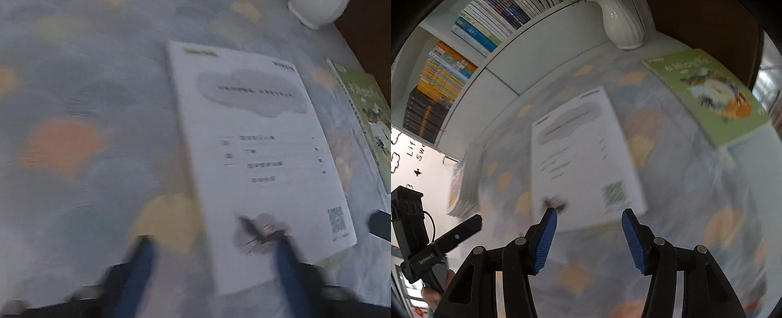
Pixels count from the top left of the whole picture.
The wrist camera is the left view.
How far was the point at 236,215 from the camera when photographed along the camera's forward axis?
7.71 inches

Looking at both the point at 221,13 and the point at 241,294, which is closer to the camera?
the point at 241,294

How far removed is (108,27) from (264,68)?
174mm

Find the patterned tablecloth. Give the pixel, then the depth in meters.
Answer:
(41, 125), 0.168 meters

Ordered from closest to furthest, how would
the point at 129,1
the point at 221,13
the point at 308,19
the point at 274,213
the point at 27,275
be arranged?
1. the point at 27,275
2. the point at 274,213
3. the point at 129,1
4. the point at 221,13
5. the point at 308,19

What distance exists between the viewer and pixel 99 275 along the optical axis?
0.478 feet

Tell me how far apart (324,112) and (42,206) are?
1.005 ft

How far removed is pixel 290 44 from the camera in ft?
1.110

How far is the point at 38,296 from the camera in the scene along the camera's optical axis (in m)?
0.125

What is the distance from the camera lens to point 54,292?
13.0cm

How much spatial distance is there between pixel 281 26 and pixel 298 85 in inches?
4.93

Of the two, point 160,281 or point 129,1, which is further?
point 129,1

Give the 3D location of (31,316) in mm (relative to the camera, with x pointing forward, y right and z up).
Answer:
(63, -54, -49)

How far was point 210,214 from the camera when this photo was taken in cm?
18.9

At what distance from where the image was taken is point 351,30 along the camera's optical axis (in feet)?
1.450

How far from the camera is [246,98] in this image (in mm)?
250

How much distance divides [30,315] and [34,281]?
0.268 feet

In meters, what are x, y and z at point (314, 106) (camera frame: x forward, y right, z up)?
(0.294, 0.141, 0.064)
